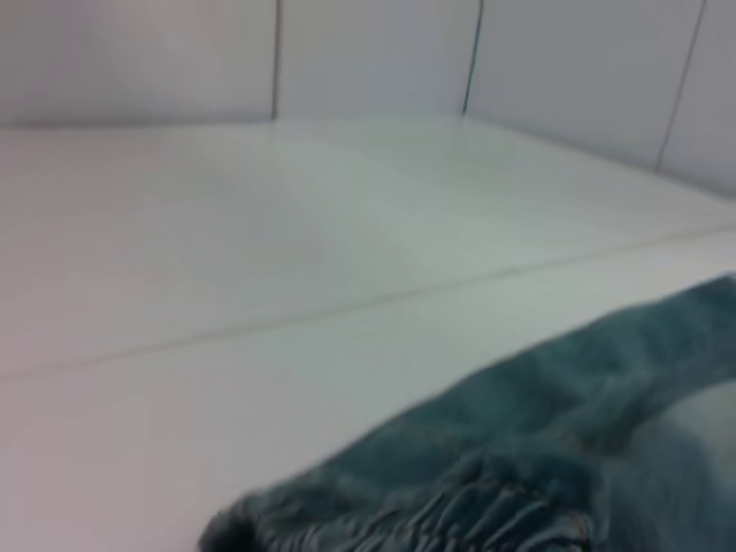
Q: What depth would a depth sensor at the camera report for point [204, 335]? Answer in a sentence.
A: That's 18.5 inches.
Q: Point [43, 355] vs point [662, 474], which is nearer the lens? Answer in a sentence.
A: The nearer one is point [662, 474].
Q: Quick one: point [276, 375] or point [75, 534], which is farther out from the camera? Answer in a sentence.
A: Point [276, 375] is the farther one.
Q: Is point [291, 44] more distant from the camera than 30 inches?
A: yes
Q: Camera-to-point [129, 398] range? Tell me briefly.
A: Roughly 15.6 inches.
